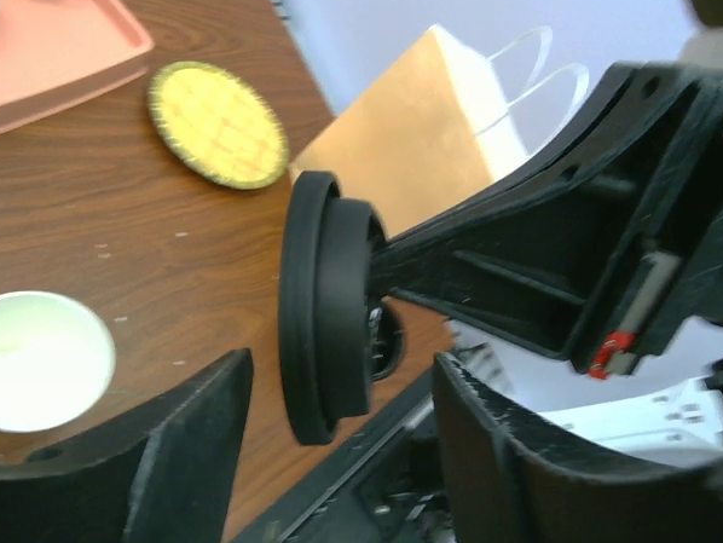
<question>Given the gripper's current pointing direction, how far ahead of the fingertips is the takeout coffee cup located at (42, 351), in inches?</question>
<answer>~3.4in</answer>
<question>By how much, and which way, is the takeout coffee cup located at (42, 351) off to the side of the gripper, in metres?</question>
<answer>left: 0.196m</answer>
